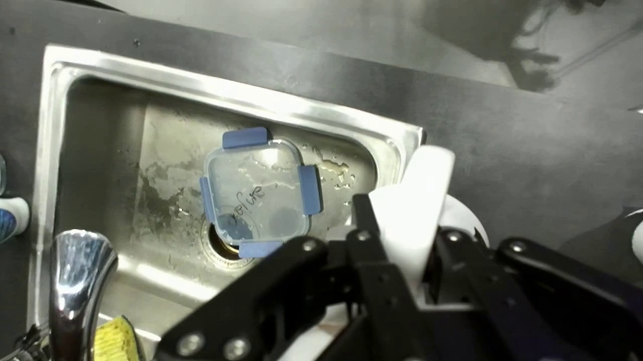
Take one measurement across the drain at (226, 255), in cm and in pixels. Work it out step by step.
Actual size ≈ 9.6 cm
Endpoints: (201, 234), (241, 267)
Size in the image = √((241 − 201)² + (267 − 234)²) = 52 px
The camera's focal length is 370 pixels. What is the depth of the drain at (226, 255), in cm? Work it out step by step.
Depth = focal length × actual size ÷ size in the image = 370 × 9.6 ÷ 52 = 68.3 cm
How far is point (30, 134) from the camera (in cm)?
56.4
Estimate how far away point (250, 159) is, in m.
0.62
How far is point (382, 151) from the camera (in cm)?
43.9
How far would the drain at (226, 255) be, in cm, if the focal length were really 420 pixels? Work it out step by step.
Depth = focal length × actual size ÷ size in the image = 420 × 9.6 ÷ 52 = 77.5 cm
